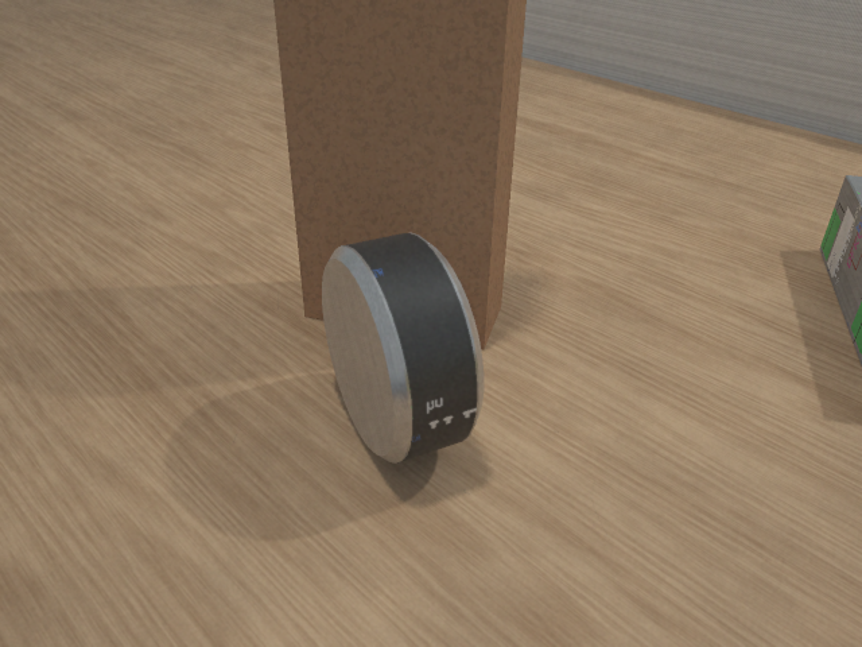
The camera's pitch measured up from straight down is 56 degrees.
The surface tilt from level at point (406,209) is 90 degrees.
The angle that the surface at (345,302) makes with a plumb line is 0 degrees.
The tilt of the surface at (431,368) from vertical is 26 degrees.
